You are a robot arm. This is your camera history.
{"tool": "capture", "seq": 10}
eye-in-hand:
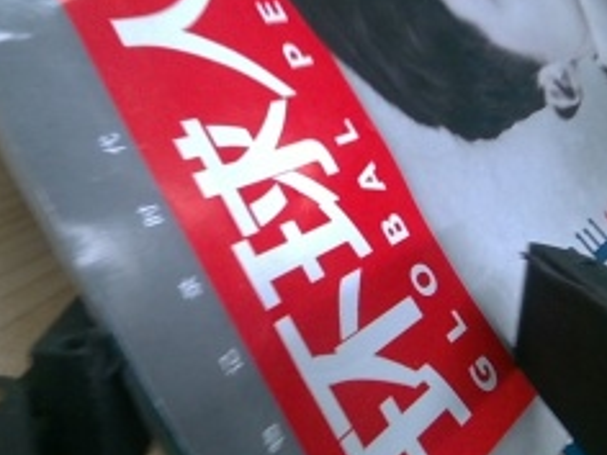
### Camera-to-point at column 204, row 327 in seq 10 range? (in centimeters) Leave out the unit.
7

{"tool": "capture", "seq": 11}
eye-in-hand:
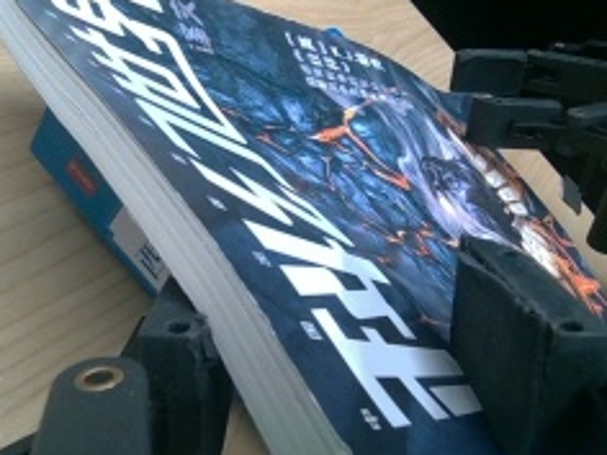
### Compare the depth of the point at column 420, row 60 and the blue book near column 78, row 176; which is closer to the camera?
blue book near column 78, row 176

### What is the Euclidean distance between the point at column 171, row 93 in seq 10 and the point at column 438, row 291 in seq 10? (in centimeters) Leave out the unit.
6

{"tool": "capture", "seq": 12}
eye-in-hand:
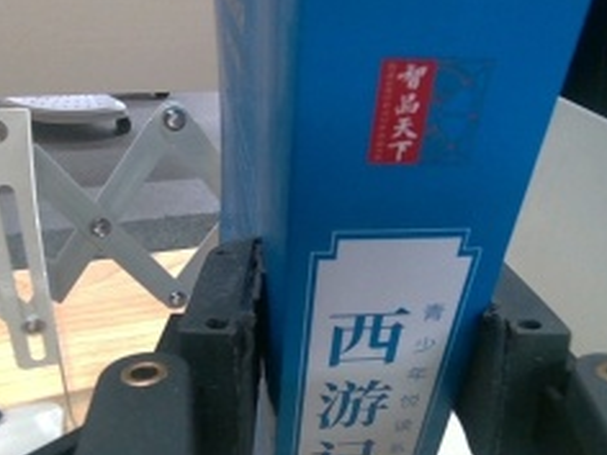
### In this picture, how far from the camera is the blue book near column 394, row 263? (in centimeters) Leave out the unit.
7

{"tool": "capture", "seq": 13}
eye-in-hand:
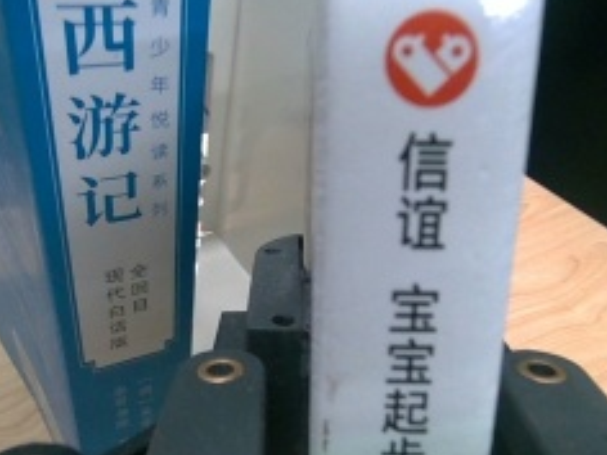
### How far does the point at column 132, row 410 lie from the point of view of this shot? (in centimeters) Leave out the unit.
12

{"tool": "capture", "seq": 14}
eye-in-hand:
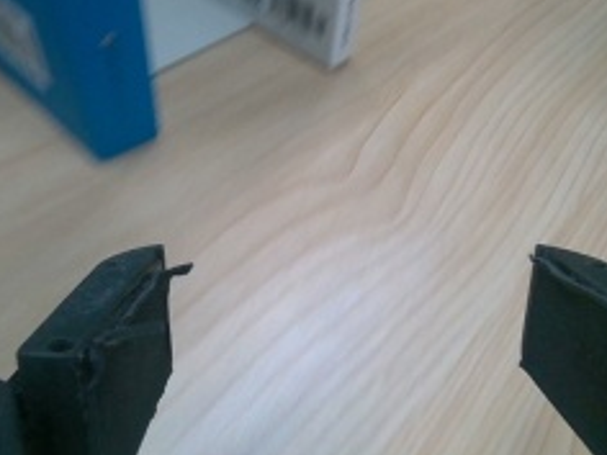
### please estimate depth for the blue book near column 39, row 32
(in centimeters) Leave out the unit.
17

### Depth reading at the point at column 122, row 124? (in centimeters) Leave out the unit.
20

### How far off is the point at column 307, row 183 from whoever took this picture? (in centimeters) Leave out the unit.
21

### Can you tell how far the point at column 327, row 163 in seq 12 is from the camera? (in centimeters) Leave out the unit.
6

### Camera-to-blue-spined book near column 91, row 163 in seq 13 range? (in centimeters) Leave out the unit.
9

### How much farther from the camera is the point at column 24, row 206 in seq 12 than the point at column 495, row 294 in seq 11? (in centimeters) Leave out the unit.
13

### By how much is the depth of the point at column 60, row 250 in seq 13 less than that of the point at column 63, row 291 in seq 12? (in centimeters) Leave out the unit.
16

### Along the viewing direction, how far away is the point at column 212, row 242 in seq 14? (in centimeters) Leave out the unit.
19

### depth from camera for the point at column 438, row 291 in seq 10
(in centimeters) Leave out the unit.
10

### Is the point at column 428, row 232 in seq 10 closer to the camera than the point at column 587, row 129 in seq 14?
yep

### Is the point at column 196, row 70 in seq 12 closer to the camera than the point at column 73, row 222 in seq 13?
nope

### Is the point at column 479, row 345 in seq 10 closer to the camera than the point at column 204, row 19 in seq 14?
yep

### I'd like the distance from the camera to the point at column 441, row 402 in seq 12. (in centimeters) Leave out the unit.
9

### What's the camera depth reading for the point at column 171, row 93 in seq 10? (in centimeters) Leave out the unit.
9

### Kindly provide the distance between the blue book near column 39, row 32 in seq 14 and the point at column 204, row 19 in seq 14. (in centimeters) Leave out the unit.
11

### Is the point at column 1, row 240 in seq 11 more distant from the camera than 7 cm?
yep

